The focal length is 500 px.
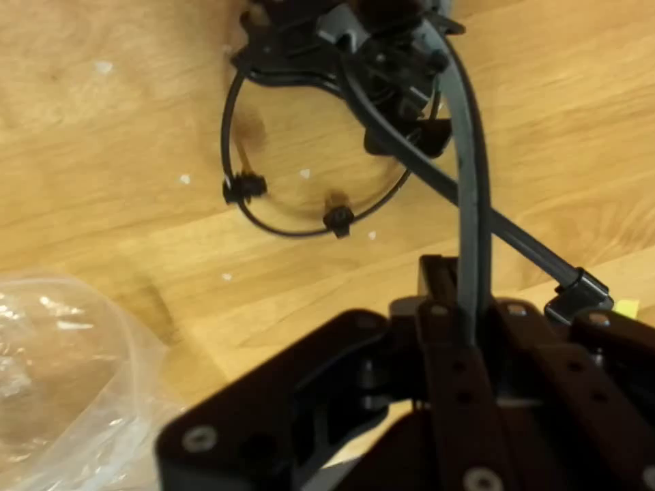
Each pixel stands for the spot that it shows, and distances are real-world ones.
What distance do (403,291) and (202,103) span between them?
0.636ft

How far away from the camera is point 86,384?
36.7 cm

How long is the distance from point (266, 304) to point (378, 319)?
0.244 meters

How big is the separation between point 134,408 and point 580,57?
0.392 m

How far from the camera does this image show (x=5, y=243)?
0.304m

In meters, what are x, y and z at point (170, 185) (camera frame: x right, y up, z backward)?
(-0.091, 0.035, -0.300)

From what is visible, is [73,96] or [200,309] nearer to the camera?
[73,96]

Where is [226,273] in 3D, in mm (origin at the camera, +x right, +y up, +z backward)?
(-67, -18, -338)

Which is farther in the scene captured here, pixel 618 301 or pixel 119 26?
pixel 618 301

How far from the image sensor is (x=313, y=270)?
351 mm

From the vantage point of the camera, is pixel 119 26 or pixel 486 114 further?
pixel 486 114

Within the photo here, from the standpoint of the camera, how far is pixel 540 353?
0.324 feet

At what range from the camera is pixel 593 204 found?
36.3 cm

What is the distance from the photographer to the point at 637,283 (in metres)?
0.421

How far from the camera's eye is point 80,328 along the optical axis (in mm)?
343

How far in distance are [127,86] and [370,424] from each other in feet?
0.735

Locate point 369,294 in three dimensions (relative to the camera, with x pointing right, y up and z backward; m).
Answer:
(0.031, -0.037, -0.371)

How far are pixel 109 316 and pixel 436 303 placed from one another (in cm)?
27.5

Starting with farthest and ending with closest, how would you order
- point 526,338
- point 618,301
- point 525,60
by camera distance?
point 618,301 → point 525,60 → point 526,338

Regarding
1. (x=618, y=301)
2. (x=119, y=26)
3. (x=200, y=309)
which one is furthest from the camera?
(x=618, y=301)

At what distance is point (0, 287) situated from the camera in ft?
1.042

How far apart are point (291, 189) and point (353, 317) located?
0.670ft

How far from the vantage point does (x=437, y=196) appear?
0.337 metres
